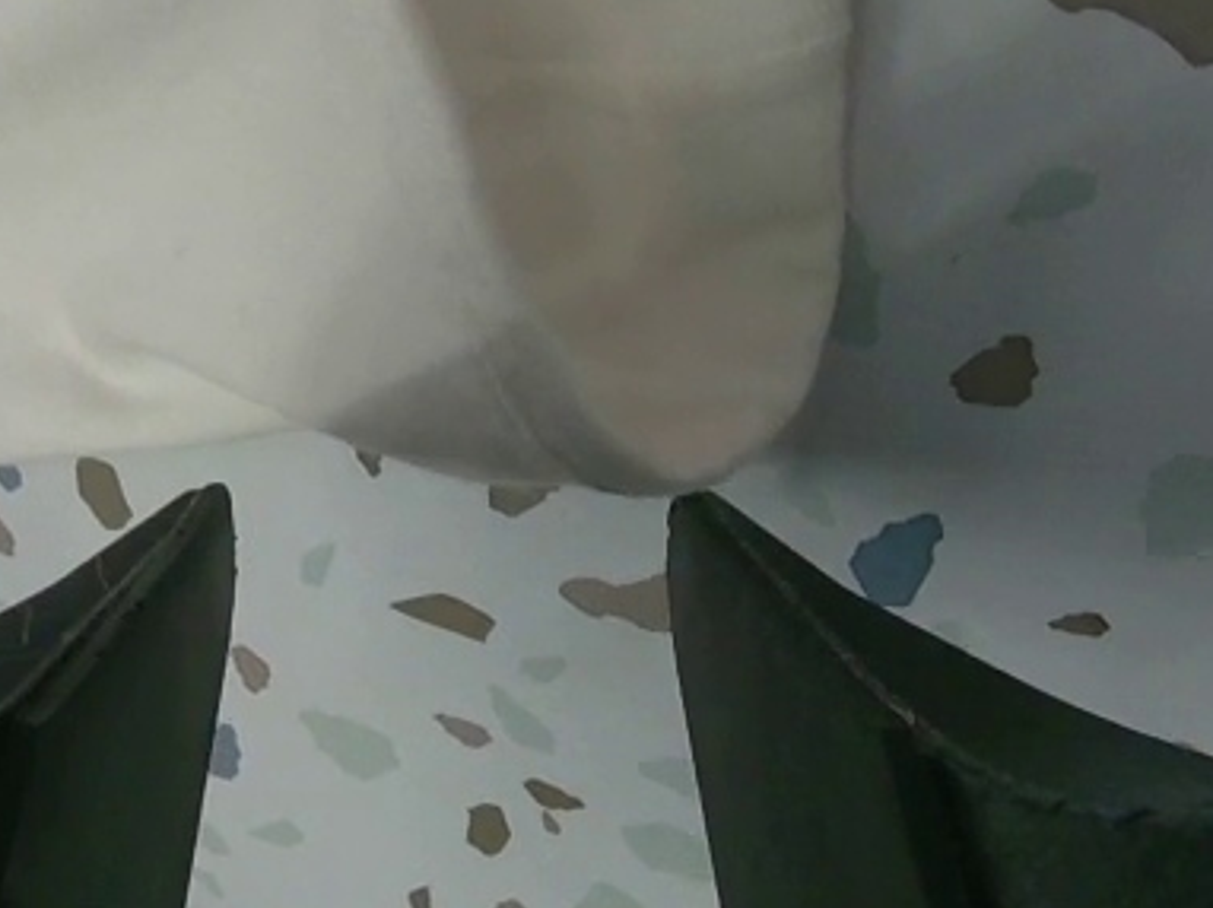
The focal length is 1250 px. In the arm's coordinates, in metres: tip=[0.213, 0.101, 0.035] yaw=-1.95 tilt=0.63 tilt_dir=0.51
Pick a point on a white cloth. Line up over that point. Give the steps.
White cloth: at (30, 80)
Spot straight below the gripper: (546, 423)
Gap right in the image ≈ -0.065 m
Gap up in the image ≈ 0.043 m
Image right, in the arm's axes = (cos(yaw), sin(yaw)) = (cos(-1.95), sin(-1.95)) = (-0.370, -0.929)
Image up, in the arm's axes = (-sin(yaw), cos(yaw)) = (0.929, -0.370)
Move = gap right * image right + gap up * image up = -0.065 * (-0.370, -0.929) + 0.043 * (0.929, -0.370) = (0.064, 0.044) m
Target = tip + move = (0.213, 0.101) + (0.064, 0.044) = (0.277, 0.145) m
Distance to move = sqrt(0.064^2 + 0.044^2) = 0.078 m
Lined up before moving (within 0.02 m)? 0.078 >= 0.02, so no
